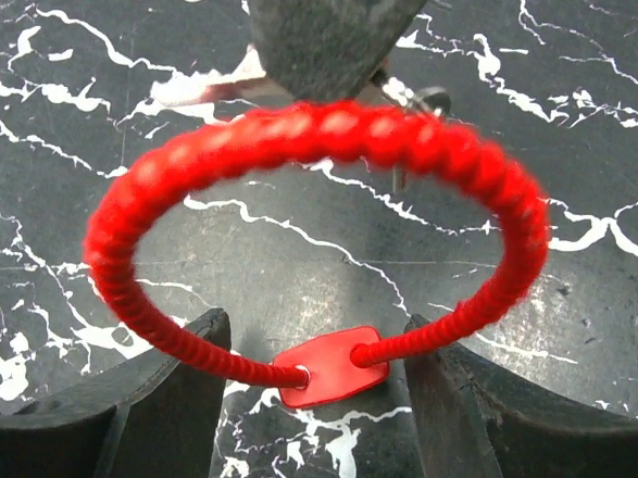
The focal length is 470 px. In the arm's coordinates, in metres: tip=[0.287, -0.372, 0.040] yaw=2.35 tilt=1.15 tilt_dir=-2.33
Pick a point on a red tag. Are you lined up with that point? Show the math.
Red tag: pixel (327, 366)
Going straight down, the gripper lands at: (315, 321)
Gap right in the image: about 0.004 m
Gap up in the image: about -0.014 m
Image right, in the arm's axes = (cos(yaw), sin(yaw)) = (cos(2.35), sin(2.35)) = (-0.703, 0.711)
Image up, in the arm's axes = (-sin(yaw), cos(yaw)) = (-0.711, -0.703)
Move = gap right * image right + gap up * image up = 0.004 * (-0.703, 0.711) + (-0.014) * (-0.711, -0.703) = (0.007, 0.013) m
New position = tip + move = (0.287, -0.372) + (0.007, 0.013) = (0.294, -0.359) m
Length of the move = sqrt(0.007^2 + 0.013^2) = 0.015 m
Lined up (within 0.02 m)? 0.015 < 0.02, so yes
